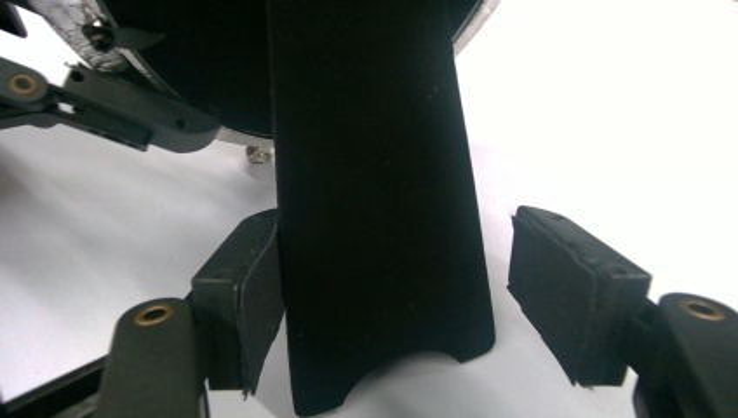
Pixel x=145, y=138 vs pixel x=188, y=349, which is nearer the lens?
Pixel x=188, y=349, it seems.
Give the depth of pixel x=37, y=173 relative to the camera.
Estimated at 17.3 cm.
Give the 3D distance separating pixel x=33, y=25 and pixel x=145, y=138.
They're about 22.0 cm apart.
Let me know the depth of pixel x=44, y=185.
Somewhere near 16.9 cm.
Depth-wise, pixel x=33, y=25 or pixel x=606, y=215: which comes first?
Pixel x=606, y=215 is in front.
What distance is pixel x=101, y=220 from the camera at?
About 15.8 cm from the camera.
Estimate the true distance between pixel x=188, y=349 and pixel x=37, y=173.
Around 17.6 cm.
